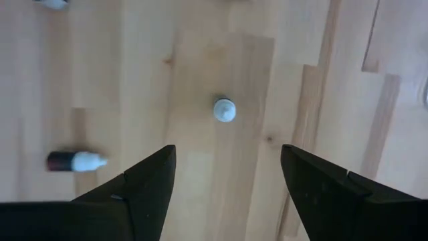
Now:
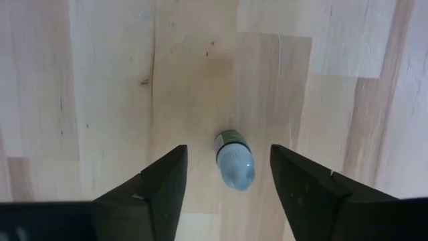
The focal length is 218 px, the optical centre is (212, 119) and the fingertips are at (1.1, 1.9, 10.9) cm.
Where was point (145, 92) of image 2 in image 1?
[168, 67]
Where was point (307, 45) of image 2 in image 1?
[271, 43]
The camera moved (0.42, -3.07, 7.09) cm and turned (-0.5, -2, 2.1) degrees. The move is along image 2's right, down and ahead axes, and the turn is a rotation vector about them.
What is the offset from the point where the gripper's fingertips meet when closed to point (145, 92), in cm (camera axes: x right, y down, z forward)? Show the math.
Same point in image 1: (168, 67)
Lens distortion: small
Without the rotation = (168, 67) rotated by (0.5, 2, -2.1) degrees = (174, 67)
Shift in x = 174 - 145 = 29 px
Pixels from centre = 174 - 212 = -38 px
Depth = (focal length * move right - pixels from centre * move ahead) / shift = (218 * 0.42 - (-38) * 7.09) / 29 = (91.56 - (-269.42)) / 29 = 360.98 / 29 = 12.4 cm
Right of the camera = (x - centre x) * depth / focal length = (145 - 212) * 12.4 / 218 = -3.8 cm
Down from the camera = (y - centre y) * depth / focal length = (92 - 119) * 12.4 / 218 = -1.5 cm
From the fingertips = (right, down, depth) - fingertips = (-3.8, -1.5, 12.4) - (1.1, 1.9, 10.9) = (-4.9, -3.4, 1.5) cm
Would the fingertips close on that exact spot? no
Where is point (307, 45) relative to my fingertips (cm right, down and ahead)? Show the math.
Same point in image 1: (271, 43)
Lens distortion: small
Without the rotation = (271, 43) rotated by (0.5, 2, -2.1) degrees = (277, 38)
Shift in x = 277 - 307 = -30 px
Pixels from centre = 277 - 212 = 65 px
Depth = (focal length * move right - pixels from centre * move ahead) / shift = (218 * 0.42 - 65 * 7.09) / (-30) = (91.56 - 460.85) / (-30) = -369.29 / (-30) = 12.3 cm
Right of the camera = (x - centre x) * depth / focal length = (307 - 212) * 12.3 / 218 = 5.4 cm
Down from the camera = (y - centre y) * depth / focal length = (45 - 119) * 12.3 / 218 = -4.2 cm
From the fingertips = (right, down, depth) - fingertips = (5.4, -4.2, 12.3) - (1.1, 1.9, 10.9) = (4.3, -6.1, 1.4) cm
Would the fingertips close on that exact spot? no
